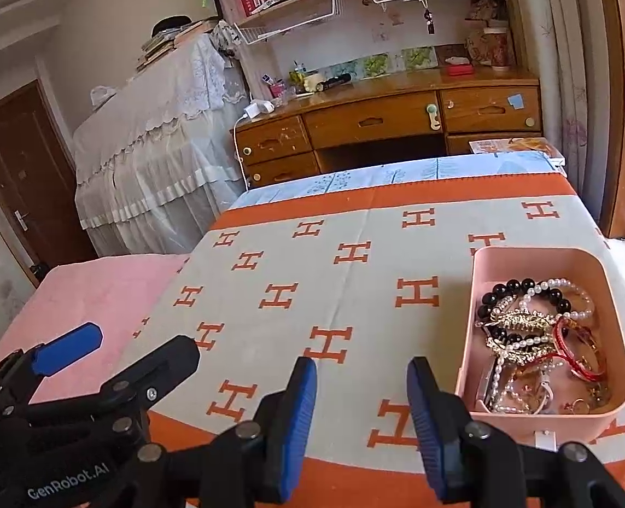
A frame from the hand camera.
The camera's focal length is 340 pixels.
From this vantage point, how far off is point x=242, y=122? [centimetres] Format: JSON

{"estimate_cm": 134.0}

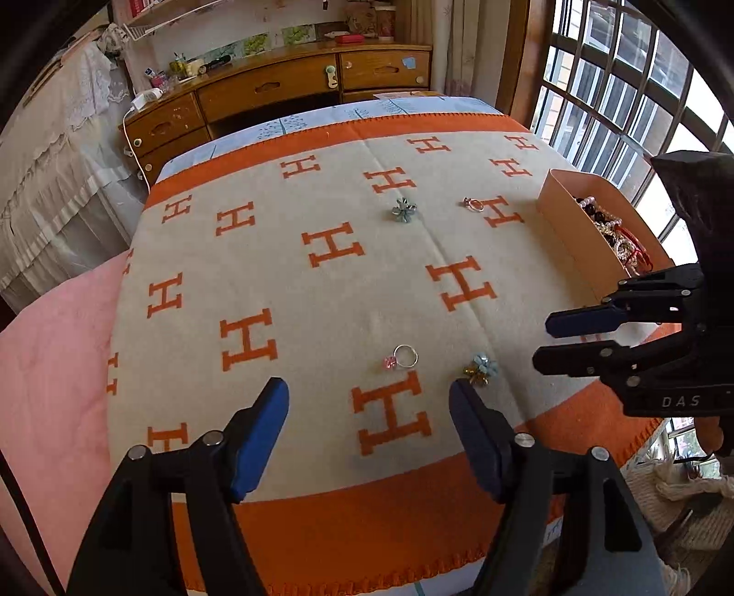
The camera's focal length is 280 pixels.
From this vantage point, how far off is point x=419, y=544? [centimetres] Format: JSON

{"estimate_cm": 12.7}

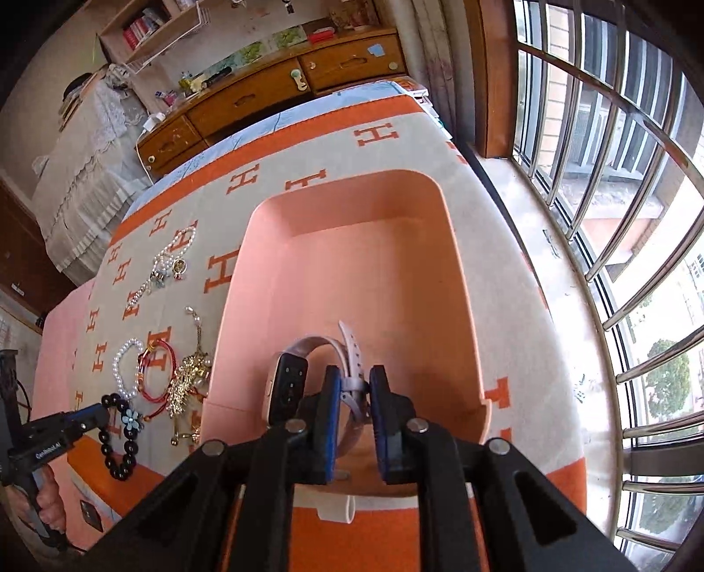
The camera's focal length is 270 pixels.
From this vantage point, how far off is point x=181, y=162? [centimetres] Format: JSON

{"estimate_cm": 91.3}

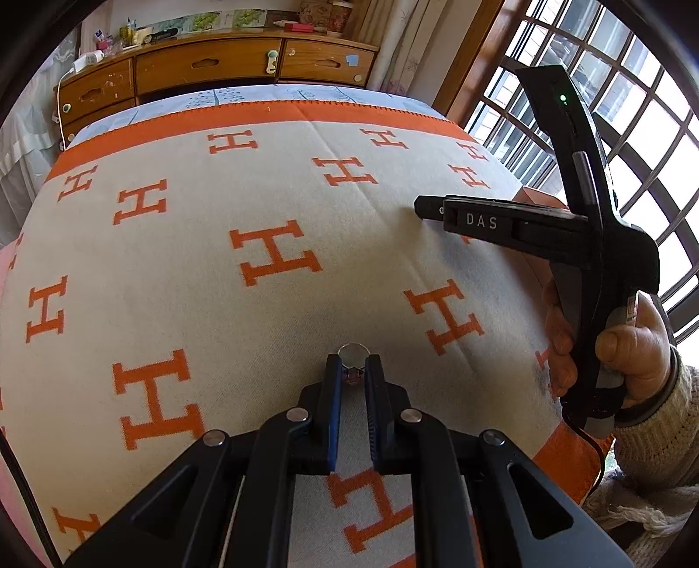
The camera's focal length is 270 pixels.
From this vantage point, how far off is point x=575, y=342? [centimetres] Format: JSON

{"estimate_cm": 11.5}

